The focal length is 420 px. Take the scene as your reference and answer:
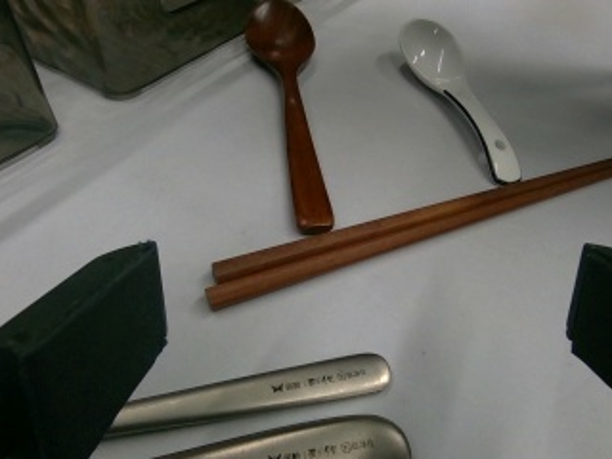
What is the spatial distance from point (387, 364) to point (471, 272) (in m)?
0.058

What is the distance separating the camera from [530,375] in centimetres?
13.9

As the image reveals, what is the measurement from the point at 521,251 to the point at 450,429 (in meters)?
0.088

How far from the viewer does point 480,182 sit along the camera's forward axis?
0.203 m

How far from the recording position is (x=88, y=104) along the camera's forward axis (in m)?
0.208

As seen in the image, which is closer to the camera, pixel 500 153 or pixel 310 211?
pixel 310 211

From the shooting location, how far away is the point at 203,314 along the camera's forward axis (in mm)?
142

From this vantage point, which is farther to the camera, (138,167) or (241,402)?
(138,167)

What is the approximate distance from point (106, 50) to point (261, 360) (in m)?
0.157

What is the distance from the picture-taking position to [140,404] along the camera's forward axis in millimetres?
119

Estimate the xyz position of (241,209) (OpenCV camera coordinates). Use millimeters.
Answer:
(-26, -8, 175)

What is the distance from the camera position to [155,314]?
81mm

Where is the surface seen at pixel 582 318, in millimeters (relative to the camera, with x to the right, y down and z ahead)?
(54, 17, 77)

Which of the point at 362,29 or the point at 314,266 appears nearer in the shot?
the point at 314,266

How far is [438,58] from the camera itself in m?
0.254

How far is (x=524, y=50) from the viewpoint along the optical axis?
31.1 centimetres

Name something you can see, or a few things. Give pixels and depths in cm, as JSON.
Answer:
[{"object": "wooden spoon", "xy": [293, 106], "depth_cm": 21.1}, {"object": "white spoon", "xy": [458, 94], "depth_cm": 23.2}]

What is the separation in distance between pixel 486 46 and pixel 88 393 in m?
0.337
